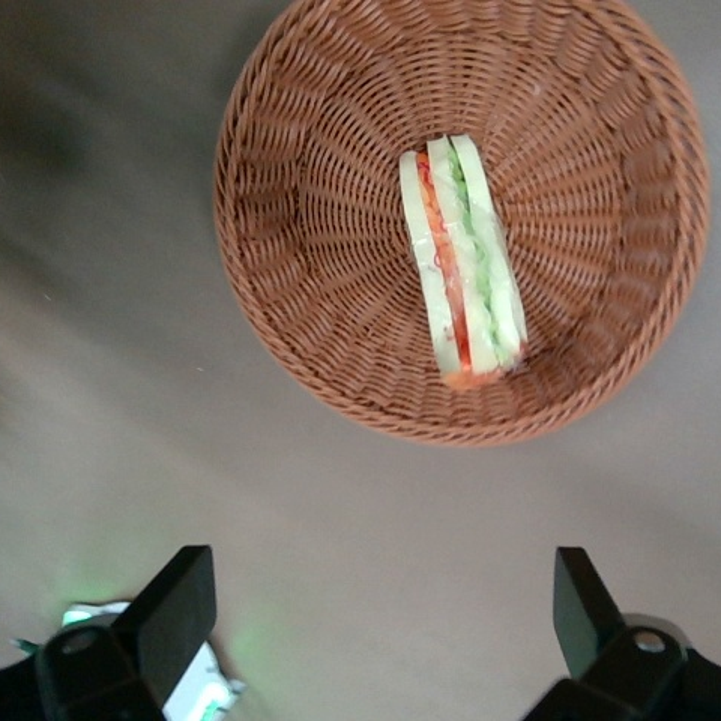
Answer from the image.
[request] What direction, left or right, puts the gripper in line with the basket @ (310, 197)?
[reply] Left.
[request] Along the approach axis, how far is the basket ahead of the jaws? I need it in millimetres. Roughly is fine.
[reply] 253 millimeters.
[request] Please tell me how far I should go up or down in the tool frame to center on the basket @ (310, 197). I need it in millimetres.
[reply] Up: 127 millimeters.
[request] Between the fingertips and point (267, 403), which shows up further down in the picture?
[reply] The fingertips.
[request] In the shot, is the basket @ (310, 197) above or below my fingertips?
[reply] Above.
